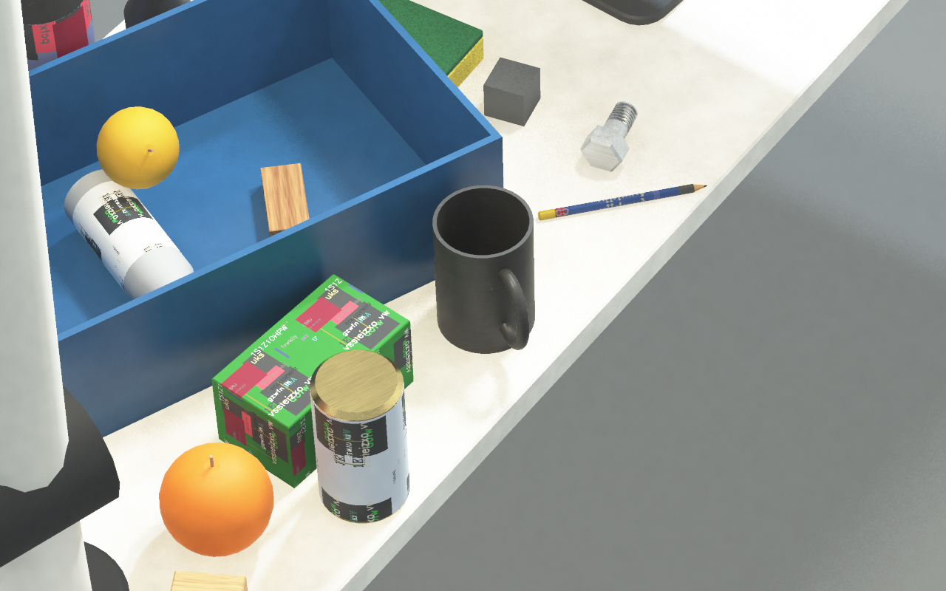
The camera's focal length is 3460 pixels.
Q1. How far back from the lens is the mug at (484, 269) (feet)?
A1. 8.3 ft.

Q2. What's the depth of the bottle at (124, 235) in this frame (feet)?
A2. 8.6 ft.

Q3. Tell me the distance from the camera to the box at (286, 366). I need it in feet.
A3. 8.2 ft.

